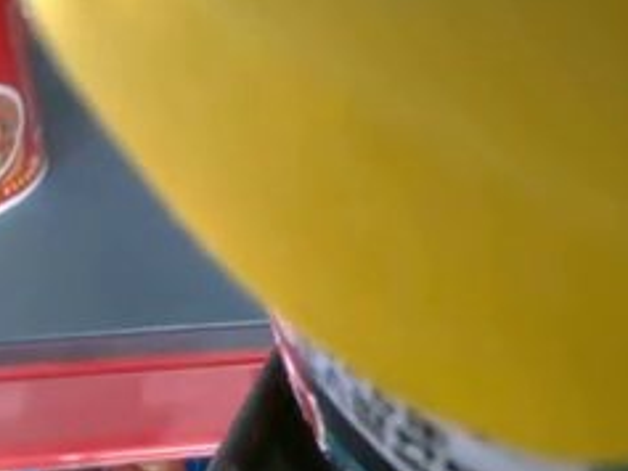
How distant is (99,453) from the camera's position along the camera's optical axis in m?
0.32

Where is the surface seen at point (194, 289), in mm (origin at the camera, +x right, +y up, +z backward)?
(-41, -20, -325)

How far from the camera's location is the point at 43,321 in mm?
319

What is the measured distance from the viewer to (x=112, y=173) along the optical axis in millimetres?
370

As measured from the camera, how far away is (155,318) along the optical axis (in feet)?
1.04

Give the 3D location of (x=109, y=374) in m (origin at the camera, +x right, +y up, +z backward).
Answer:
(-0.067, -0.047, -0.306)

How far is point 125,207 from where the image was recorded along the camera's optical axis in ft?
1.17

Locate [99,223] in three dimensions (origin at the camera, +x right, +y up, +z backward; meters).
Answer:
(-0.079, 0.004, -0.350)

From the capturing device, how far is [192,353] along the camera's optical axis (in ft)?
1.00

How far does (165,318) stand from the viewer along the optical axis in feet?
1.04

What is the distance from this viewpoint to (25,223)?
352 millimetres

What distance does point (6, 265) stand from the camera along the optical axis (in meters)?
0.34
